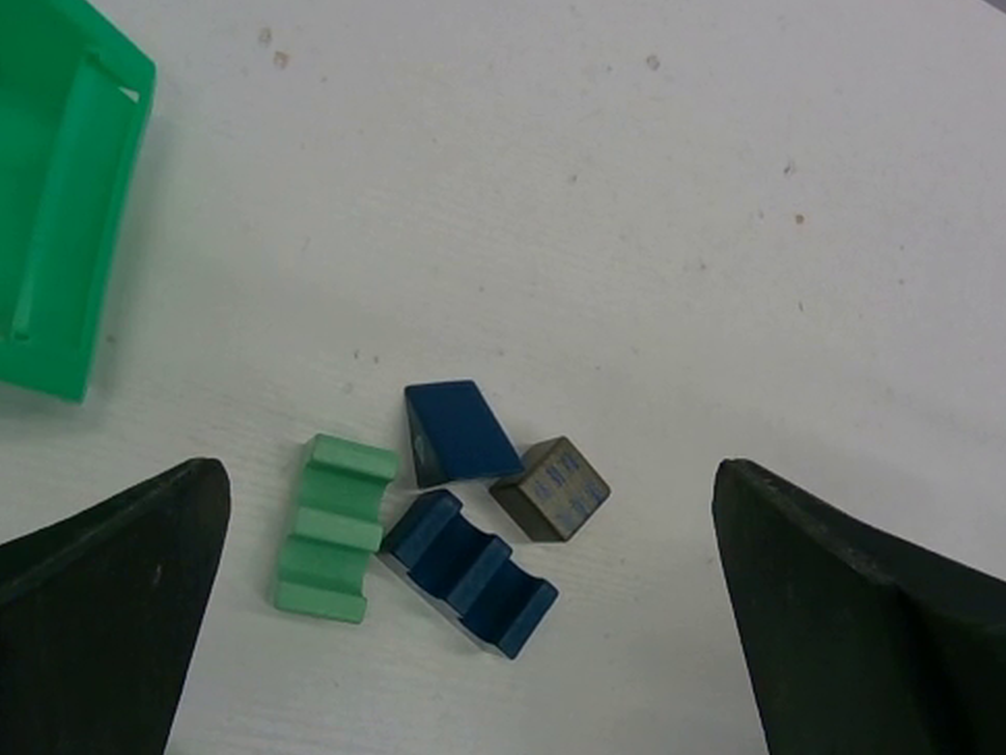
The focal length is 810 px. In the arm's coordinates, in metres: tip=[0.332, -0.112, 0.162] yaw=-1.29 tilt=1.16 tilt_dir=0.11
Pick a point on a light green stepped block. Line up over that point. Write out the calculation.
Light green stepped block: pixel (332, 529)
Spot straight below the gripper: (330, 565)
Error right in the picture: about -0.001 m
Error up in the picture: about 0.011 m
Picture right, in the arm's axes = (cos(yaw), sin(yaw)) = (cos(-1.29), sin(-1.29)) = (0.277, -0.961)
Picture up, in the arm's axes = (-sin(yaw), cos(yaw)) = (0.961, 0.277)
Move = error right * picture right + error up * picture up = -0.001 * (0.277, -0.961) + 0.011 * (0.961, 0.277) = (0.010, 0.004) m
Target = tip + move = (0.332, -0.112) + (0.010, 0.004) = (0.342, -0.108) m
Length of the move = sqrt(0.010^2 + 0.004^2) = 0.011 m
Already lined up (within 0.02 m)? 0.011 < 0.02, so yes
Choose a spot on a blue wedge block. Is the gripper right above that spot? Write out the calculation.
Blue wedge block: pixel (457, 428)
Spot straight below the gripper: (330, 565)
Error right in the picture: about 0.044 m
Error up in the picture: about 0.050 m
Picture right, in the arm's axes = (cos(yaw), sin(yaw)) = (cos(-1.29), sin(-1.29)) = (0.277, -0.961)
Picture up, in the arm's axes = (-sin(yaw), cos(yaw)) = (0.961, 0.277)
Move = error right * picture right + error up * picture up = 0.044 * (0.277, -0.961) + 0.050 * (0.961, 0.277) = (0.060, -0.028) m
Target = tip + move = (0.332, -0.112) + (0.060, -0.028) = (0.392, -0.140) m
Length of the move = sqrt(0.060^2 + (-0.028)^2) = 0.066 m
Lined up (within 0.02 m)? 0.066 >= 0.02, so no
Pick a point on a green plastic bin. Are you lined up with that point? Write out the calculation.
Green plastic bin: pixel (69, 233)
Spot straight below the gripper: (330, 565)
Error right in the picture: about -0.090 m
Error up in the picture: about 0.096 m
Picture right, in the arm's axes = (cos(yaw), sin(yaw)) = (cos(-1.29), sin(-1.29)) = (0.277, -0.961)
Picture up, in the arm's axes = (-sin(yaw), cos(yaw)) = (0.961, 0.277)
Move = error right * picture right + error up * picture up = -0.090 * (0.277, -0.961) + 0.096 * (0.961, 0.277) = (0.067, 0.113) m
Target = tip + move = (0.332, -0.112) + (0.067, 0.113) = (0.399, 0.001) m
Length of the move = sqrt(0.067^2 + 0.113^2) = 0.131 m
Lined up (within 0.02 m)? 0.131 >= 0.02, so no
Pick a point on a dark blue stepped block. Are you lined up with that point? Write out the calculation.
Dark blue stepped block: pixel (467, 571)
Spot straight below the gripper: (330, 565)
Error right in the picture: about 0.047 m
Error up in the picture: about -0.002 m
Picture right, in the arm's axes = (cos(yaw), sin(yaw)) = (cos(-1.29), sin(-1.29)) = (0.277, -0.961)
Picture up, in the arm's axes = (-sin(yaw), cos(yaw)) = (0.961, 0.277)
Move = error right * picture right + error up * picture up = 0.047 * (0.277, -0.961) + (-0.002) * (0.961, 0.277) = (0.011, -0.046) m
Target = tip + move = (0.332, -0.112) + (0.011, -0.046) = (0.343, -0.158) m
Length of the move = sqrt(0.011^2 + (-0.046)^2) = 0.047 m
Lined up (within 0.02 m)? 0.047 >= 0.02, so no
